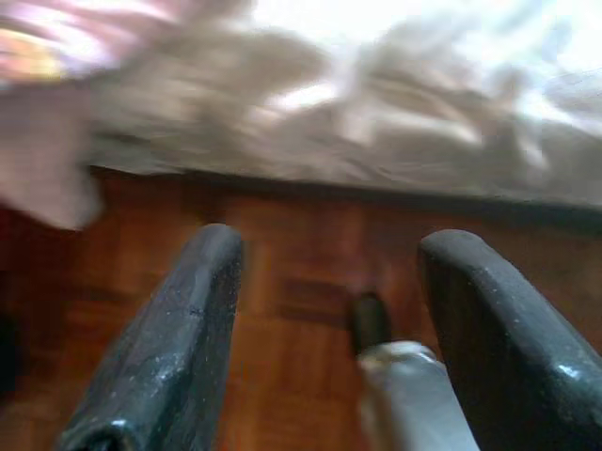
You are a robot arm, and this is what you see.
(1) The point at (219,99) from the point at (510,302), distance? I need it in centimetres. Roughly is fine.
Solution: 26 centimetres
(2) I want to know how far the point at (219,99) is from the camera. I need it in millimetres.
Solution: 283 millimetres
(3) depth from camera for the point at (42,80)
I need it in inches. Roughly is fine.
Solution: 10 inches
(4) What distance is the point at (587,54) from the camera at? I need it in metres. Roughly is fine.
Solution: 0.26 metres
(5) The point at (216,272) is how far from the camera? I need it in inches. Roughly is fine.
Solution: 3 inches
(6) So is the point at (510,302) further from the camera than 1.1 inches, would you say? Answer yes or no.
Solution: yes
